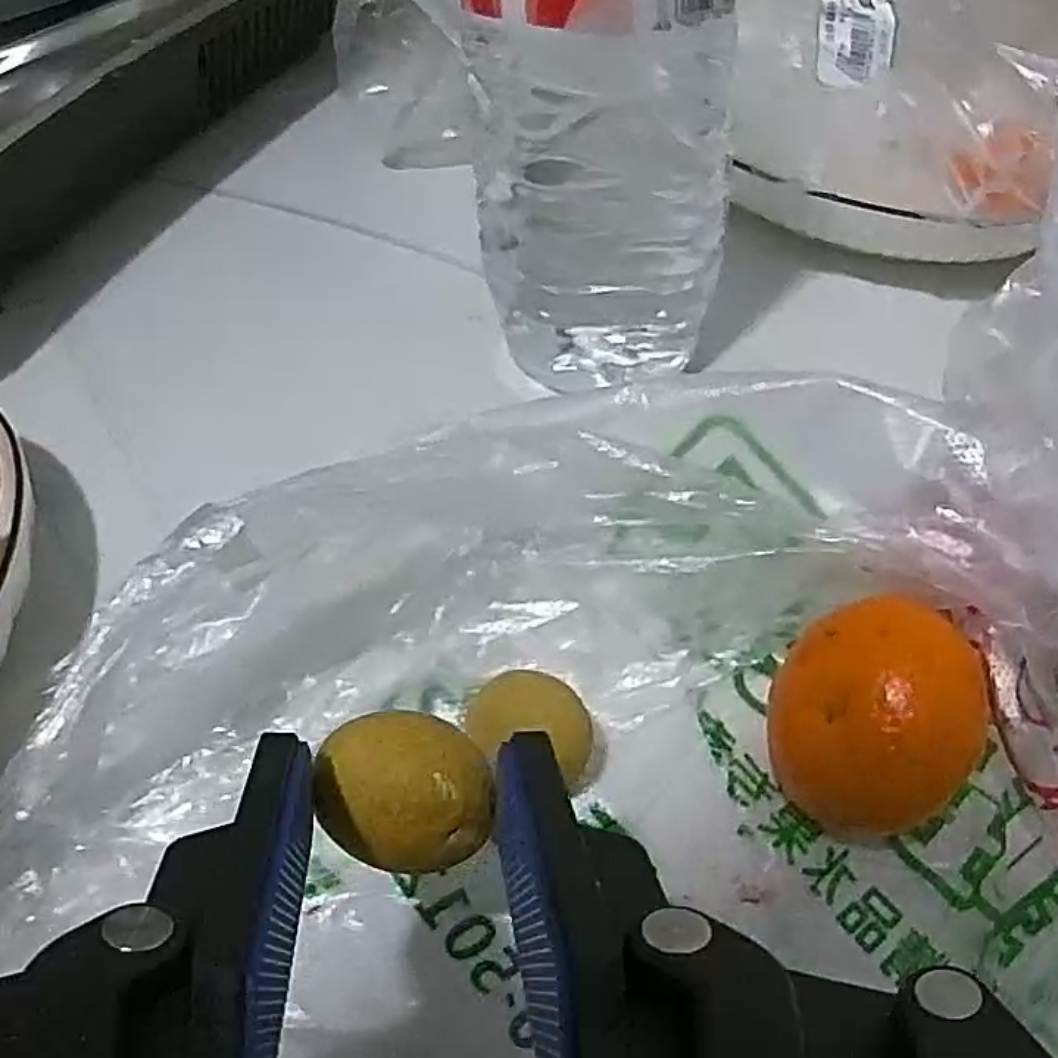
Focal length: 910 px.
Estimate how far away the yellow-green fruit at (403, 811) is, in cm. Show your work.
Actual size ≈ 2.3 cm
Edge pixels: (403, 711), (403, 873)
Size in pixels = 873 − 711 = 162 px
Distance from the camera = focal length × actual size / size in pixels = 910 × 2.3 / 162 = 12.9 cm
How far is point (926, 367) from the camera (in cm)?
24.9
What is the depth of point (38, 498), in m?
0.263
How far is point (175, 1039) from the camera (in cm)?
6.8
